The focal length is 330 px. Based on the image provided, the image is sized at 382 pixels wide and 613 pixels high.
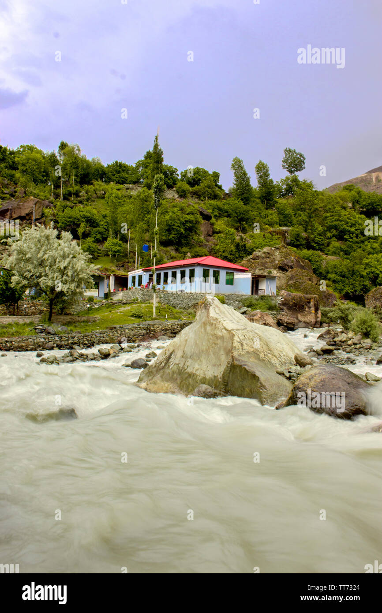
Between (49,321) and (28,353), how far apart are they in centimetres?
833

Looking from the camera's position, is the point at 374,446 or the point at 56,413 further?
the point at 56,413

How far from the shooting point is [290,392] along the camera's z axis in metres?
7.82

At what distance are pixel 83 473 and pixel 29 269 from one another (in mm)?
28169

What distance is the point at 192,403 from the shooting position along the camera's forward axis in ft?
26.8

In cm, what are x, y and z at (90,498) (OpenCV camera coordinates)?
(-108, 207, 352)

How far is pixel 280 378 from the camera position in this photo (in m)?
8.91

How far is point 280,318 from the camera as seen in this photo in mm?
31156

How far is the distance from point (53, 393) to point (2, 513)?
5.67 metres

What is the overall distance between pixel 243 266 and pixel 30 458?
51306 mm

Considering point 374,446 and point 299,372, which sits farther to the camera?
point 299,372

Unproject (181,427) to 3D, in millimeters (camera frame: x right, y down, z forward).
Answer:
(-197, 2401, 6484)

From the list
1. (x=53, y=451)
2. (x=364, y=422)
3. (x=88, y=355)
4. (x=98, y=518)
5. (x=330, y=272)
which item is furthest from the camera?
(x=330, y=272)

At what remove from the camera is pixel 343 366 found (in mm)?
14852

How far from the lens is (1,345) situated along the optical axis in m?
22.1

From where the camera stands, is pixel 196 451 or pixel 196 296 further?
pixel 196 296

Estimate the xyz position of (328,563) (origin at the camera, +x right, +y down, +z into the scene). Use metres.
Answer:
(1.09, 2.04, 2.59)

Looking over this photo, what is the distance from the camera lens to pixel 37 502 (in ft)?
11.3

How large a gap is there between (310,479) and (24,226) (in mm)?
79168

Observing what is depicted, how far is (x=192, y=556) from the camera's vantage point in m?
2.63

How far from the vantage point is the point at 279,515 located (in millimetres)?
3295

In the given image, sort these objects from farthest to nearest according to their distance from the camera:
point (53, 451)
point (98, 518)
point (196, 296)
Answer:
point (196, 296) > point (53, 451) > point (98, 518)

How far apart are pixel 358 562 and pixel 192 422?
4495 mm
